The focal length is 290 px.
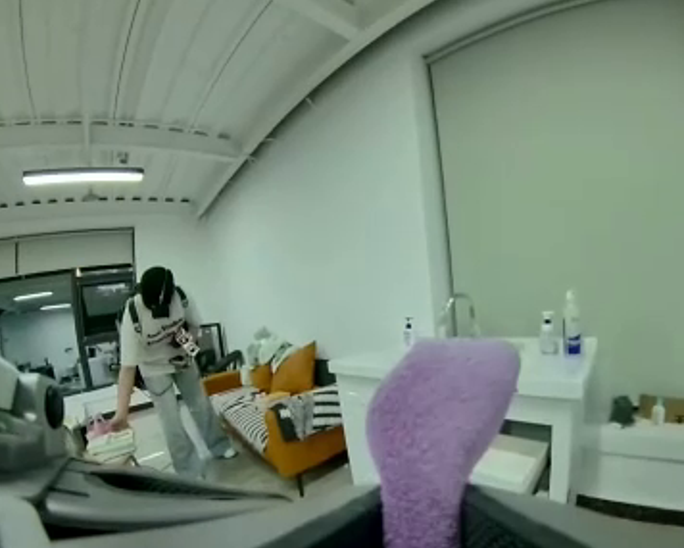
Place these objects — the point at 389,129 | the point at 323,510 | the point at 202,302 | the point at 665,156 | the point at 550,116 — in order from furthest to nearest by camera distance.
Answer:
the point at 202,302, the point at 389,129, the point at 550,116, the point at 665,156, the point at 323,510

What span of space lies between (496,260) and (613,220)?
23.15 inches

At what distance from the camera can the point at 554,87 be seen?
43.68 inches

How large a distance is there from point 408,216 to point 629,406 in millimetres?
1418

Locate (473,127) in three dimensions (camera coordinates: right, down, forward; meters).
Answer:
(0.662, -0.832, 1.452)

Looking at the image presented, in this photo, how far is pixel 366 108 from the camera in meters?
1.874

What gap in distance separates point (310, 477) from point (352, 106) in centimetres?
242.8

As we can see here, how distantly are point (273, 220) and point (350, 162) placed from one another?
108.6 centimetres

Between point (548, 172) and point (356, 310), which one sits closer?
point (548, 172)

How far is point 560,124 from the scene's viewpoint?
43.05 inches

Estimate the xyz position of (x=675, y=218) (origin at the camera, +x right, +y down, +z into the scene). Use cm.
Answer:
(128.1, -32.3, 70.0)

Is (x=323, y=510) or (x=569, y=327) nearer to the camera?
(x=323, y=510)

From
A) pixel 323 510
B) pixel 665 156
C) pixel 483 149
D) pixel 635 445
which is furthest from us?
pixel 483 149

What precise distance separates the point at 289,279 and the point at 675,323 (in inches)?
101.15

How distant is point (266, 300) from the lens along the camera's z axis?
2.910m

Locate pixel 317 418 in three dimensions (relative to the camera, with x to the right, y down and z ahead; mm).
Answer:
(-161, 768, 1488)

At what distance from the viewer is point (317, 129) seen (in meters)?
2.287

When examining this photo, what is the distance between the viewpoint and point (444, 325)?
1.248m

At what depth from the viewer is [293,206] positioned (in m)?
2.518

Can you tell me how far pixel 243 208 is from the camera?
11.171 ft

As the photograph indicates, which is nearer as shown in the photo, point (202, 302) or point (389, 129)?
point (389, 129)

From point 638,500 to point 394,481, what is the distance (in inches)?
58.03

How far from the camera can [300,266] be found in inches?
94.63
